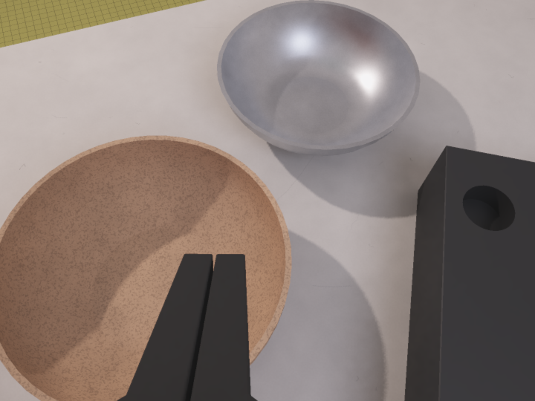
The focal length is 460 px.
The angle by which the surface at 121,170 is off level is 68 degrees.
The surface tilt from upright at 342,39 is 38 degrees.
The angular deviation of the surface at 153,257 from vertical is 90 degrees.
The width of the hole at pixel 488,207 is 2.9 centimetres.
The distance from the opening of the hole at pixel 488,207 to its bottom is 1.6 centimetres.
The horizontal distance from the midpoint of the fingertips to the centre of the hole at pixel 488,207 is 16.4 centimetres.
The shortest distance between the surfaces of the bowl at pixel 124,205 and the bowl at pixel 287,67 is 3.1 centimetres.
